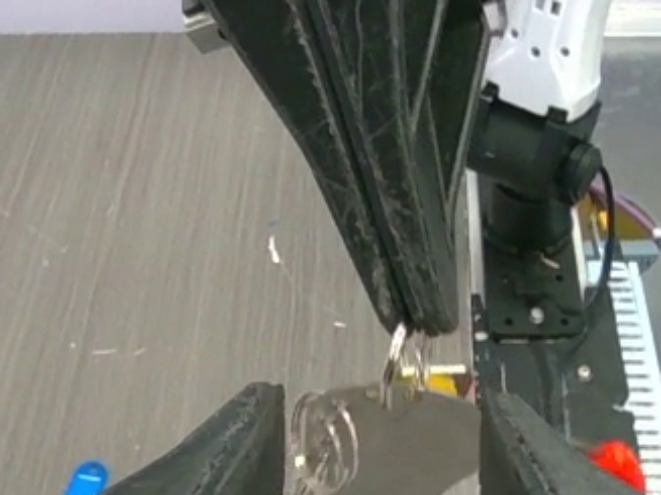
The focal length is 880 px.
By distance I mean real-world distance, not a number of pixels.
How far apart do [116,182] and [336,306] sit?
0.23 metres

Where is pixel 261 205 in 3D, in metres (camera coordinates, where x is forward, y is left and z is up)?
(0.727, 0.055, 0.034)

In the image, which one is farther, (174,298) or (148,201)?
(148,201)

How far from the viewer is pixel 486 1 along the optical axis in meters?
0.20

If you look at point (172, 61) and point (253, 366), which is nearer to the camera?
point (253, 366)

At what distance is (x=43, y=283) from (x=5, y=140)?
18.0 centimetres

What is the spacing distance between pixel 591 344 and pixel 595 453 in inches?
3.53

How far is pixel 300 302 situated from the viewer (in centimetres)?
65.8

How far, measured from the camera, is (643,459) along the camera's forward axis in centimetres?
54.9

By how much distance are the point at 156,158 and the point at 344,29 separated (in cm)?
64.0

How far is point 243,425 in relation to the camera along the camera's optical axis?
121mm

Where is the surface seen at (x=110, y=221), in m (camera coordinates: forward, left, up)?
(0.727, 0.178, 0.021)

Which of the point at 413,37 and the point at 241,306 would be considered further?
the point at 241,306

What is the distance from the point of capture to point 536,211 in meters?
0.62

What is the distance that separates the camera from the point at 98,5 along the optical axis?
90.5 cm

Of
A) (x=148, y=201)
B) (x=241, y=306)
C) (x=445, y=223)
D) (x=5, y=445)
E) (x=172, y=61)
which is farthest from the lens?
(x=172, y=61)

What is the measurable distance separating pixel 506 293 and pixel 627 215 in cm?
13.3

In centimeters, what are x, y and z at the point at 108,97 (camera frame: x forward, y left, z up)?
(83.2, 20.4, 13.7)

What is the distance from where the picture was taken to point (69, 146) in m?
0.79

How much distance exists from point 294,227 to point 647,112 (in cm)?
33.3

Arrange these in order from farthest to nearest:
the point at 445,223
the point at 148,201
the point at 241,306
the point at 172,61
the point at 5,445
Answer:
the point at 172,61 > the point at 148,201 > the point at 241,306 > the point at 5,445 > the point at 445,223

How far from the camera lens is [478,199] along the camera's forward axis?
68.1cm

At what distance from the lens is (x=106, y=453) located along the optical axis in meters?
0.59
